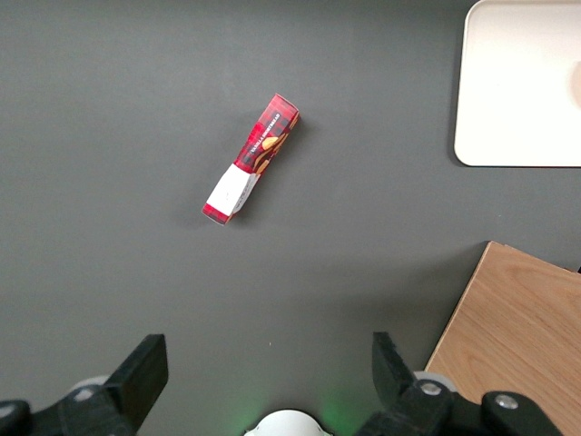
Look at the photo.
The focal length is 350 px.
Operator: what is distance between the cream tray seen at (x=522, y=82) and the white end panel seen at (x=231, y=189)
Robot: ~518 mm.
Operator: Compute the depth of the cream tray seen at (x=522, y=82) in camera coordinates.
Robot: ~589 mm.
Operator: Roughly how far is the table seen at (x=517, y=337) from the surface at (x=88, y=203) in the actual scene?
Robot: ~722 mm.
